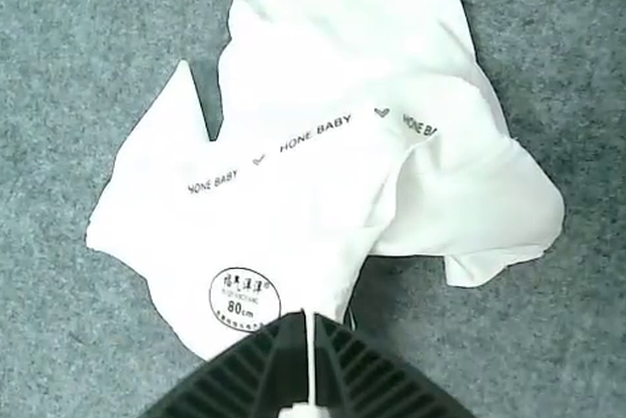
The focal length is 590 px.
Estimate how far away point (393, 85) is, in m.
0.217
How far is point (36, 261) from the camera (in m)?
0.298
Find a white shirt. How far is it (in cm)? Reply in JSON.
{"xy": [315, 186], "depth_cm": 20.2}
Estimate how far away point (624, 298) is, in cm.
24.7
